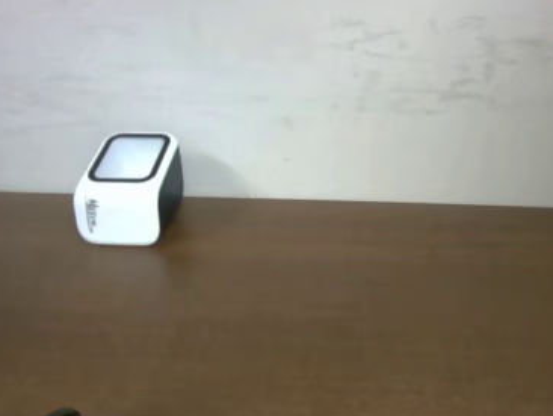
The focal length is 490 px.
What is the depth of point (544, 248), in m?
0.525
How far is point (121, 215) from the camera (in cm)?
50.6
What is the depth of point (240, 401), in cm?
33.1
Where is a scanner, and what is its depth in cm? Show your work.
Location: (129, 189)
Edges: (76, 189), (183, 189)
Span in the image = 183 - 76 = 107 px
True span ≈ 11.6 cm
Distance from the camera = focal length · true span / span in the image = 490 · 11.6 / 107 = 53.1 cm
